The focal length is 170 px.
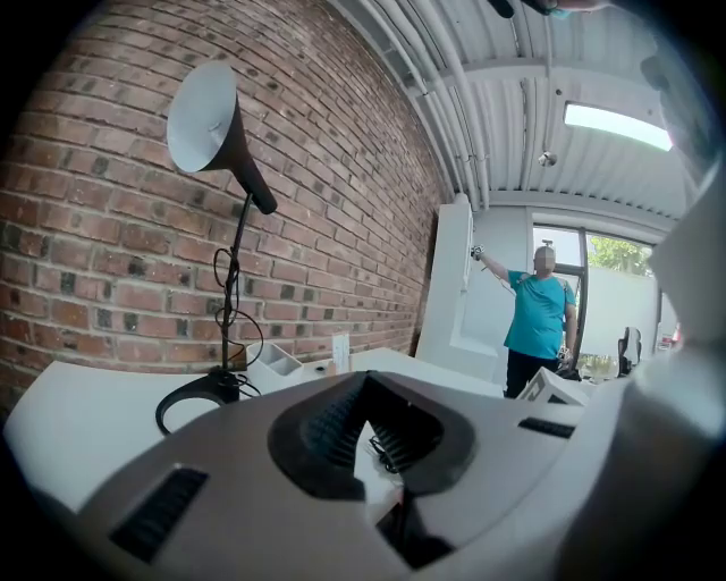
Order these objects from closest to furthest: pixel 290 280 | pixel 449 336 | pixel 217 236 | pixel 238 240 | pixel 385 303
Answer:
pixel 238 240 < pixel 217 236 < pixel 290 280 < pixel 385 303 < pixel 449 336

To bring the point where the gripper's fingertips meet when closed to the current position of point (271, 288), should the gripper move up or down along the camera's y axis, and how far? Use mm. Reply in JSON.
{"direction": "up", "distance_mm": 54}

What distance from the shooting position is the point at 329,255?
0.59m

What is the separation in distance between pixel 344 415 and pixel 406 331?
126.4cm

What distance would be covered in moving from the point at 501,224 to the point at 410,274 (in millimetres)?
2127

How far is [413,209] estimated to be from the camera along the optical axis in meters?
1.09

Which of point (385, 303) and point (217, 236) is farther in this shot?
point (385, 303)

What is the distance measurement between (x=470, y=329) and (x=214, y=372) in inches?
101.95

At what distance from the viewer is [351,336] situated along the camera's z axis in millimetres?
747

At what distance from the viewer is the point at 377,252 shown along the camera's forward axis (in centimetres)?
82.2

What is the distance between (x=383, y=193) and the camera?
0.80m

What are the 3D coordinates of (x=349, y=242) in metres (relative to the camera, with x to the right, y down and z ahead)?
(-0.057, -0.185, 0.662)

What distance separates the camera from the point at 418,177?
110.1 cm

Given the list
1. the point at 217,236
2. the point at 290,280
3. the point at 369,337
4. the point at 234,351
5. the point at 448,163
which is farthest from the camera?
the point at 448,163

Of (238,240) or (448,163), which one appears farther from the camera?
(448,163)

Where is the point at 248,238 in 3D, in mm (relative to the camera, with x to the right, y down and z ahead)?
(-290, -126, 375)

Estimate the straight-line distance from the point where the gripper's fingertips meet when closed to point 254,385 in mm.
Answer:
387

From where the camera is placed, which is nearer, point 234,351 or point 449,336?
point 234,351

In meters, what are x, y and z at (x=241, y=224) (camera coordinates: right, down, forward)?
(-0.243, -0.128, 0.284)

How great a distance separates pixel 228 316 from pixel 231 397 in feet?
0.54

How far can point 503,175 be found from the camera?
174.2 centimetres

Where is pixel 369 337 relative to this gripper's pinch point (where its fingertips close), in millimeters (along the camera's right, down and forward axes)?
(18, 198, 752)

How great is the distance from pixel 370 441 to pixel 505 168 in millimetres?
2994

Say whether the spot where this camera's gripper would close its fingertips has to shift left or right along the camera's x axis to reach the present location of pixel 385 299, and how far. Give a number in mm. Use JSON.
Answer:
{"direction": "right", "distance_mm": 107}

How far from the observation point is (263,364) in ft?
1.08

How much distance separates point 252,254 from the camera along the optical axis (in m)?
0.39

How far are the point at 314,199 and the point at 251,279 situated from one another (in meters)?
0.32
